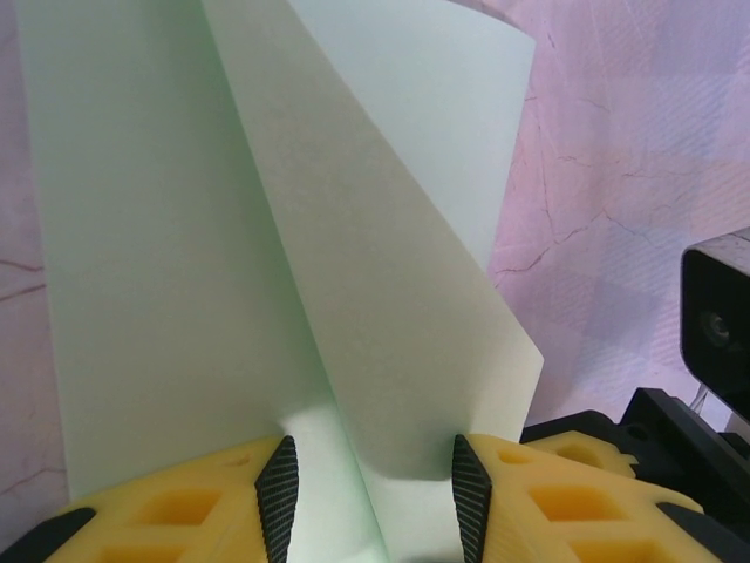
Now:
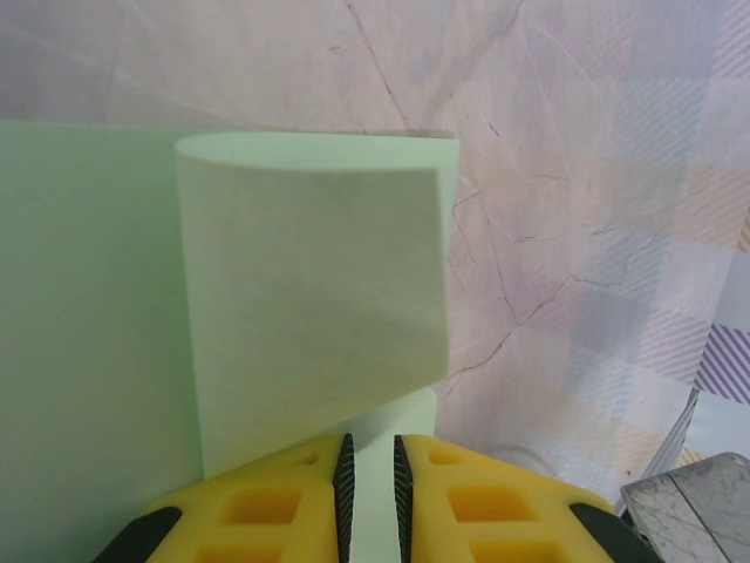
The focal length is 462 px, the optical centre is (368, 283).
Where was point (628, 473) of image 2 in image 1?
hidden
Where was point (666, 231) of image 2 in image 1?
[689, 196]
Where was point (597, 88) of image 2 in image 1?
[639, 27]
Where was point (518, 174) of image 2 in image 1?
[567, 90]
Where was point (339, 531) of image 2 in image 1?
on the gripper
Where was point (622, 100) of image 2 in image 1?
[660, 45]
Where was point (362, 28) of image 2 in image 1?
out of view
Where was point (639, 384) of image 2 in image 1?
[654, 352]
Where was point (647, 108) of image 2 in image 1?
[681, 61]
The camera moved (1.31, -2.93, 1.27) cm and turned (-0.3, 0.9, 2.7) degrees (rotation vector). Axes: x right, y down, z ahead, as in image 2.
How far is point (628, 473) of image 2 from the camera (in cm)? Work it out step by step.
Match in image 1: hidden, so can't triangulate
Estimated depth ≈ 35.6 cm
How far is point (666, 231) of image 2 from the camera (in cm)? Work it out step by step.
Match in image 1: (689, 196)
Lens distortion: small
Without the rotation = (689, 196) rotated by (0.3, -0.9, -2.7) degrees = (674, 180)
Shift in y = 180 - 231 = -51 px
Pixels from centre = 180 - 283 = -103 px
Depth = (focal length * move down - pixels from centre * move ahead) / shift = (462 * (-2.93) - (-103) * 1.27) / (-51) = (-1353.66 - (-130.81)) / (-51) = -1222.85 / (-51) = 24.0 cm
